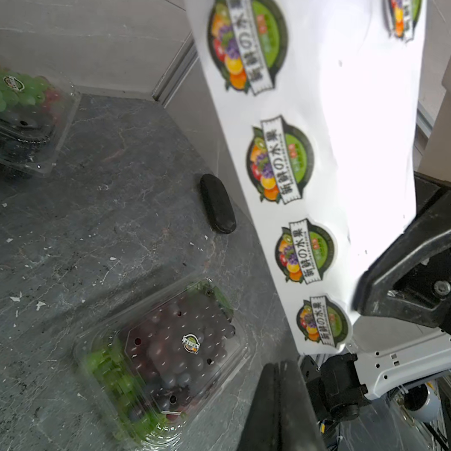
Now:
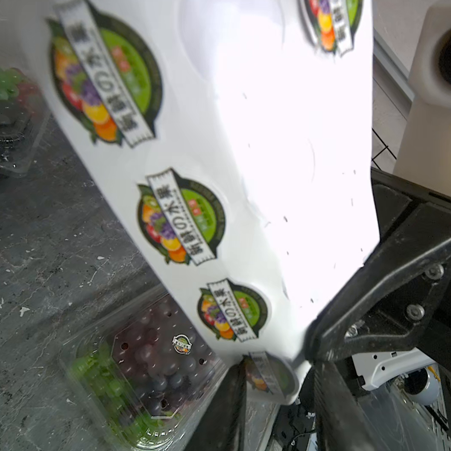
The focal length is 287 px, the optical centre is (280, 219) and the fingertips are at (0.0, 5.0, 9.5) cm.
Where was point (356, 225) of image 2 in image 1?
[397, 196]
